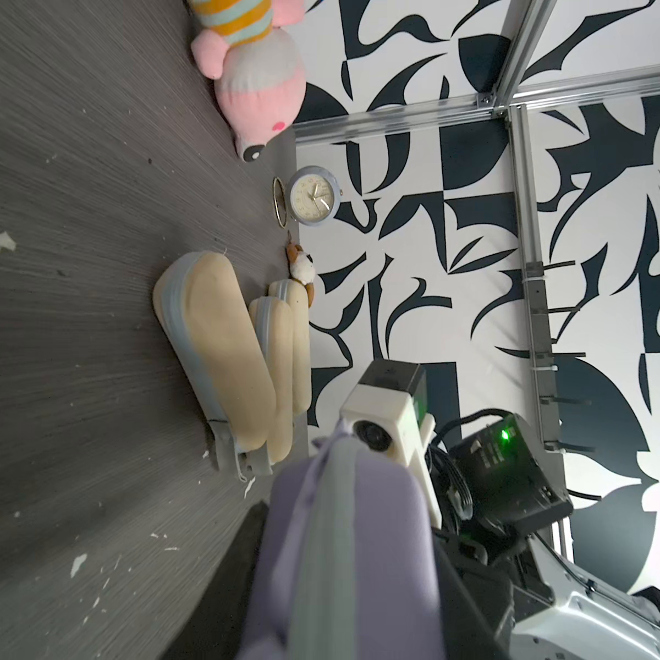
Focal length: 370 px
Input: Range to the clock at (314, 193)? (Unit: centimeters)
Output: About 58.7 cm from the camera.
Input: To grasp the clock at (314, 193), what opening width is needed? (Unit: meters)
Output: 0.085 m
